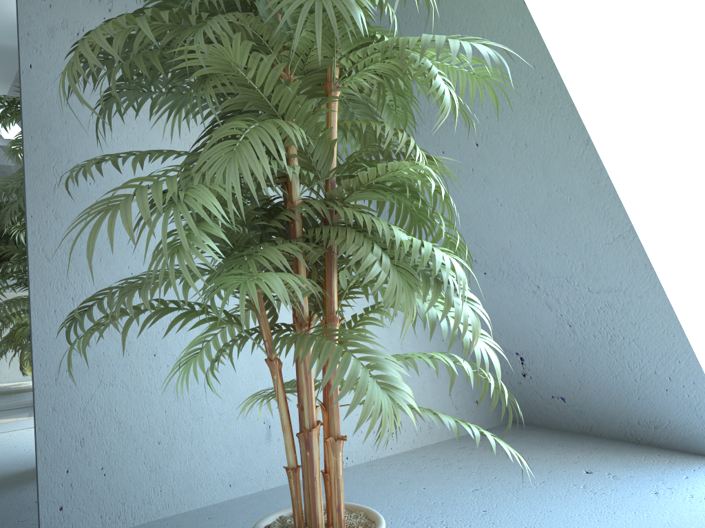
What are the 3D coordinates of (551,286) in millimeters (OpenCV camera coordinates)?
(772, 87, 2372)

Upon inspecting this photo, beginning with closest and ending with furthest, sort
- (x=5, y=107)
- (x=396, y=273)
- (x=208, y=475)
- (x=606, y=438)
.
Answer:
1. (x=396, y=273)
2. (x=5, y=107)
3. (x=208, y=475)
4. (x=606, y=438)

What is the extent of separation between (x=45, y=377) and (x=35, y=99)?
0.90 metres

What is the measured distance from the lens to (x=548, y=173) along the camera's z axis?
203cm

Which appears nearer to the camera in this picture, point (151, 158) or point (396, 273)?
point (396, 273)

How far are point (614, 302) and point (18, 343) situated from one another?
2.02 meters

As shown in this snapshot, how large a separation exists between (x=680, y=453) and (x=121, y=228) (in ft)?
7.67

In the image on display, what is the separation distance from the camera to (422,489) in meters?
2.25

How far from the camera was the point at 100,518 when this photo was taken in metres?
2.01

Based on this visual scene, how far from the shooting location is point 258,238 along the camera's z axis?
4.34 feet

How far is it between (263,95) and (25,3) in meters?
1.32

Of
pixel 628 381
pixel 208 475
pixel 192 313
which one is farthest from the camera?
pixel 628 381

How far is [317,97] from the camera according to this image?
4.46ft

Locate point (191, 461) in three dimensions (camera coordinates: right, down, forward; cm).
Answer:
(-58, 71, 220)

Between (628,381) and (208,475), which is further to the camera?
(628,381)

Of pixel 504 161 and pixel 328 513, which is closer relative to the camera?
pixel 328 513

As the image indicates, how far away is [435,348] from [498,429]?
1.84 ft

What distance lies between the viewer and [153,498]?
211cm

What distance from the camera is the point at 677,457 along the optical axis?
7.96ft

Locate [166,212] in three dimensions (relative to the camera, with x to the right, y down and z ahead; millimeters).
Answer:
(-279, -77, 918)

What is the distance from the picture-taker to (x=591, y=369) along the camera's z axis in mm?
2537

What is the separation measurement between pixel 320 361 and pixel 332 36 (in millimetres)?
627

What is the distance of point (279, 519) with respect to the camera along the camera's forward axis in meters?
1.36
